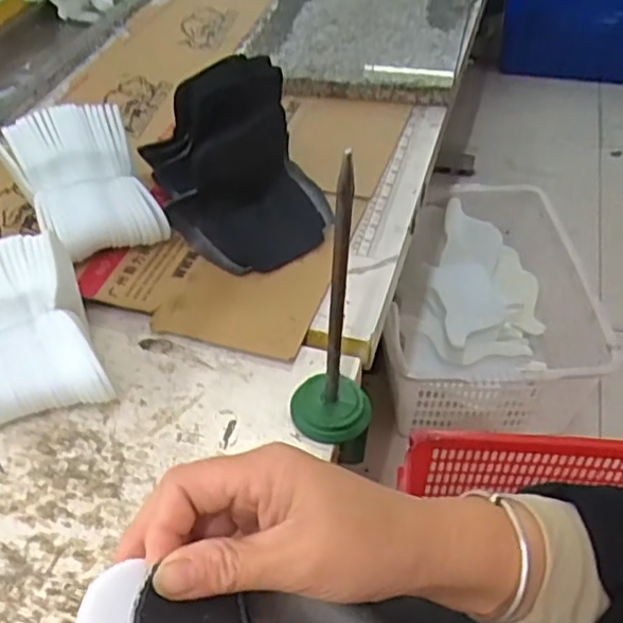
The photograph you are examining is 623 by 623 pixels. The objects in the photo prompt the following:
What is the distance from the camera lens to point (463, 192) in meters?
1.62

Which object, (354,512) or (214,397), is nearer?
(354,512)

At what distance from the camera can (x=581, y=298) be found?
1612 millimetres

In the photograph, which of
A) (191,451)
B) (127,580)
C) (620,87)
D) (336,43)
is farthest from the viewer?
(620,87)

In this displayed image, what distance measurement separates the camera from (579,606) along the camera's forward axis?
315 mm

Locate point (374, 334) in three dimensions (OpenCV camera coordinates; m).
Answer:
(0.055, 0.021, 0.594)

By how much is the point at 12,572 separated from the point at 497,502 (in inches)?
12.94

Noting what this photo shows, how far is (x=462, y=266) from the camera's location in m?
1.55

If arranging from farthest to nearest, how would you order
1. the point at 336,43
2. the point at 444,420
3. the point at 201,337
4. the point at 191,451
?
the point at 444,420 → the point at 336,43 → the point at 201,337 → the point at 191,451

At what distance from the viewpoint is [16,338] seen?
1.651 ft

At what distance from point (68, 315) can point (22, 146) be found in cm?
22.2

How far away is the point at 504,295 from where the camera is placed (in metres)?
1.49

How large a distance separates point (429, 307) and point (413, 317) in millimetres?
43

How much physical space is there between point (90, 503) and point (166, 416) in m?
0.09

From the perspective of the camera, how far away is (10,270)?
20.07 inches

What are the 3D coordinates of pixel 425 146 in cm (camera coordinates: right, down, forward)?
(13.4, -19.5, 82.5)

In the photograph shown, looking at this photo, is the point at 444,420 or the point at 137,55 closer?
the point at 137,55

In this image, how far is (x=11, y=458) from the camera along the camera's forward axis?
0.50 m

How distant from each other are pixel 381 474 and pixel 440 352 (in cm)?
27.9

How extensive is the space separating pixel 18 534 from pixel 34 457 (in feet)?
0.22

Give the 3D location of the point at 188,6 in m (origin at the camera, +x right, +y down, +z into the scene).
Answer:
(-0.207, -0.502, 1.119)

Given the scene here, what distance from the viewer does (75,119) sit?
0.64 metres

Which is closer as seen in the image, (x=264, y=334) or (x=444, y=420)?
(x=264, y=334)
